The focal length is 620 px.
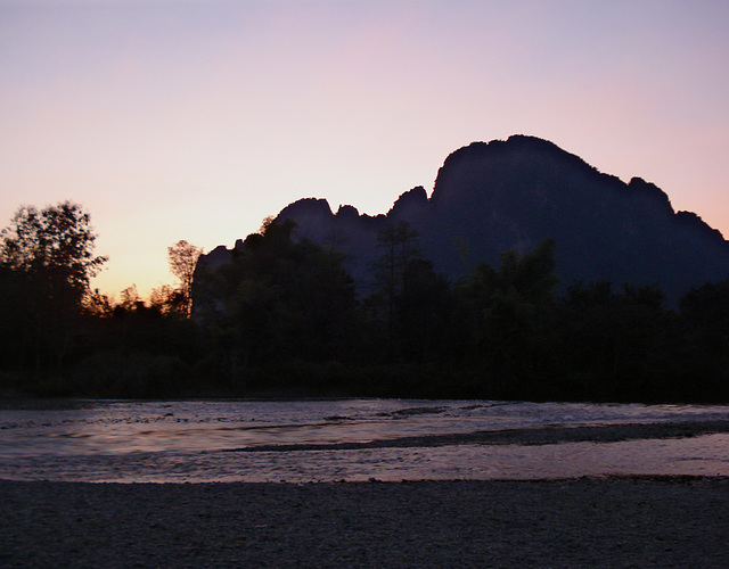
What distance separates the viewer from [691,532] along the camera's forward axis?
783 centimetres

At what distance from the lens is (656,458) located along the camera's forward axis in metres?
15.8

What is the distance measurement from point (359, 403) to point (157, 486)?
38358 millimetres

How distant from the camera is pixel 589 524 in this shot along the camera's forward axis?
8258 mm

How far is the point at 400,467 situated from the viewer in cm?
1437

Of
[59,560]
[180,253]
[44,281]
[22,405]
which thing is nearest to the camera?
[59,560]

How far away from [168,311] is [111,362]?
16723 mm

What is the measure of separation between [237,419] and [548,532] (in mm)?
25472

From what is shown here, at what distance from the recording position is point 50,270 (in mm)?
55844

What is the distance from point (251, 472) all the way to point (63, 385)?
43.1 metres

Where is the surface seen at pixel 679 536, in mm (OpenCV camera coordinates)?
(3859, 3091, 7613)

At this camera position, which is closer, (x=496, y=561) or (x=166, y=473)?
(x=496, y=561)

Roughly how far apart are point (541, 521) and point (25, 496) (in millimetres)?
7912

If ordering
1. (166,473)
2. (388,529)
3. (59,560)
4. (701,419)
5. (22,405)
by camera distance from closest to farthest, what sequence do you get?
(59,560) → (388,529) → (166,473) → (701,419) → (22,405)

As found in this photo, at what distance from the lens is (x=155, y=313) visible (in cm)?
6300

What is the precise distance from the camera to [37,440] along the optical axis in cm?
1998

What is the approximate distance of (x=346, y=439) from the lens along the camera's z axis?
69.4ft

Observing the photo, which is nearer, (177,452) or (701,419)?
(177,452)

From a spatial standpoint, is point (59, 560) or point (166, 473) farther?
point (166, 473)

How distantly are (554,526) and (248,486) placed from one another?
215 inches

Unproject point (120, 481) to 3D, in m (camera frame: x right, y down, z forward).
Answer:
(-4.74, 3.83, 12.05)

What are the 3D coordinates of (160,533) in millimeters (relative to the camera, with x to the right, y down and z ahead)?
(-2493, 3035, 7578)

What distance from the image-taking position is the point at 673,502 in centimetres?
978
